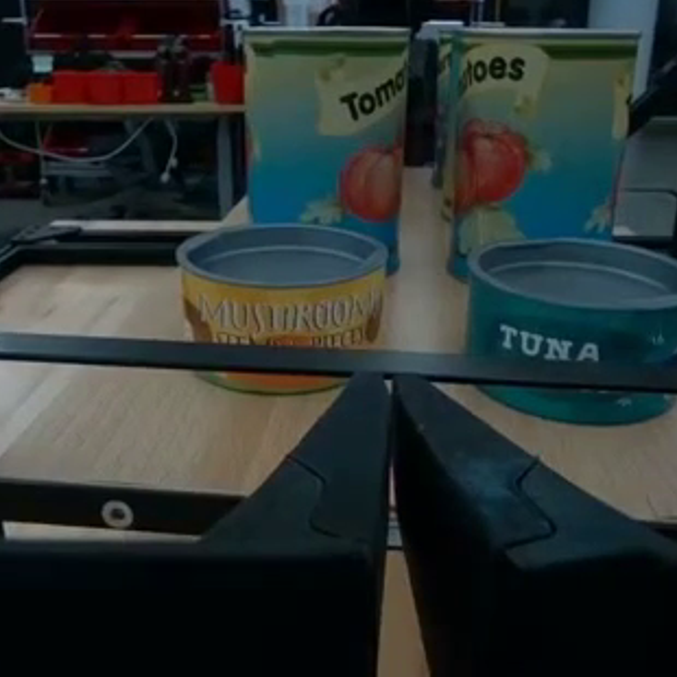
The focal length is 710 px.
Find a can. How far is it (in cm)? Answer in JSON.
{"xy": [324, 77], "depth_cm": 26.3}
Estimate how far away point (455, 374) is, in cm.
17.4
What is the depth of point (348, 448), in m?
0.08
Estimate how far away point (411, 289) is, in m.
0.29
